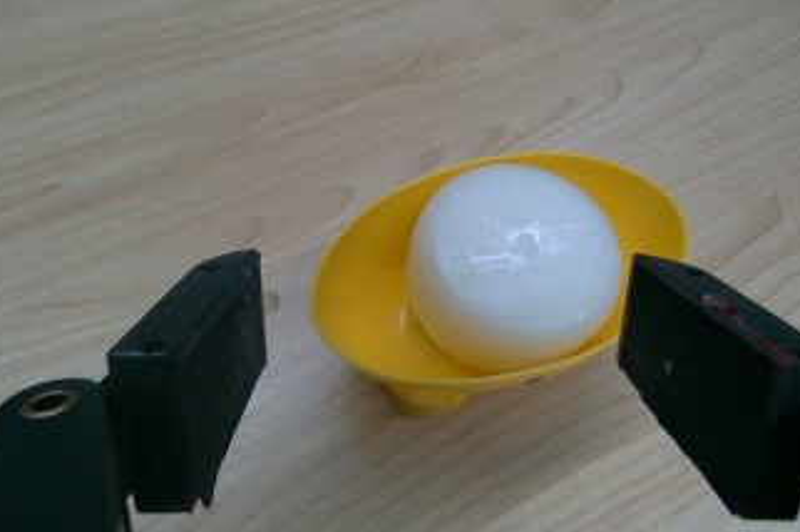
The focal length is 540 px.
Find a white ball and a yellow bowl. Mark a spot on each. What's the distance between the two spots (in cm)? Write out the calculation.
White ball: at (513, 249), depth ≈ 15.9 cm
Yellow bowl: at (366, 324), depth ≈ 17.6 cm
Gap across the image ≈ 5.0 cm
Depth gap = 17.6 - 15.9 = 1.7 cm
Distance = sqrt(gap across the image^2 + depth gap^2) = sqrt(5.0^2 + 1.7^2) = 5.3 cm
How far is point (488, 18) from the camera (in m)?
0.319
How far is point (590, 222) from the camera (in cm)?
16.6
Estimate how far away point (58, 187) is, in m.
0.241
